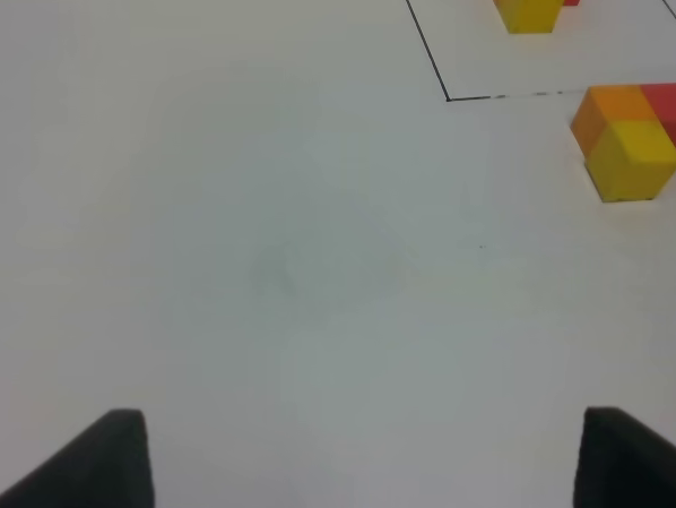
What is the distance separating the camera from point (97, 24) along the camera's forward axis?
1.858 feet

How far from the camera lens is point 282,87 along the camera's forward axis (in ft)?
1.75

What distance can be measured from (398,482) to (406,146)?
0.25 m

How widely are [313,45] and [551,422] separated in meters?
0.36

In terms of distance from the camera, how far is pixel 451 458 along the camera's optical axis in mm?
358

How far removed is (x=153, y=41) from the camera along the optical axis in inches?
21.97

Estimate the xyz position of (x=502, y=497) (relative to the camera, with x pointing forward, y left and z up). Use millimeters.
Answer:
(347, -84, -123)

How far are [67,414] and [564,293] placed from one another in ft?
0.97

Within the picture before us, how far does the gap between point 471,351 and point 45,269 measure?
25.7cm

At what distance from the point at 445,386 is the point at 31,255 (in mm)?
259

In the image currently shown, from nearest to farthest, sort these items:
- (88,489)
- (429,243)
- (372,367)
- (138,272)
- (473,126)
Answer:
(88,489)
(372,367)
(138,272)
(429,243)
(473,126)

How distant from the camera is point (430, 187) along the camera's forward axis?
18.92 inches

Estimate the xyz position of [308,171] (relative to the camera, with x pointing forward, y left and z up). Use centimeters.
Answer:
(48.2, 2.1, 5.8)

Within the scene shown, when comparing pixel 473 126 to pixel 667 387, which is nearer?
pixel 667 387

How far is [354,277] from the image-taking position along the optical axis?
42.7cm

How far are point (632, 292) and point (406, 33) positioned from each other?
0.965ft

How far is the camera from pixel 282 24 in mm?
585

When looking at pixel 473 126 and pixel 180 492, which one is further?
pixel 473 126

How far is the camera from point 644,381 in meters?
0.40

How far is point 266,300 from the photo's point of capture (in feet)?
1.35

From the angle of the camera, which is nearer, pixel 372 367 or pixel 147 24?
pixel 372 367

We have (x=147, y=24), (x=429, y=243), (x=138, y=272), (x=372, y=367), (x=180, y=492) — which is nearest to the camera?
(x=180, y=492)

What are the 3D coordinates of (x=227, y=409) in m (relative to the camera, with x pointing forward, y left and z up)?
(0.367, 0.059, -0.083)
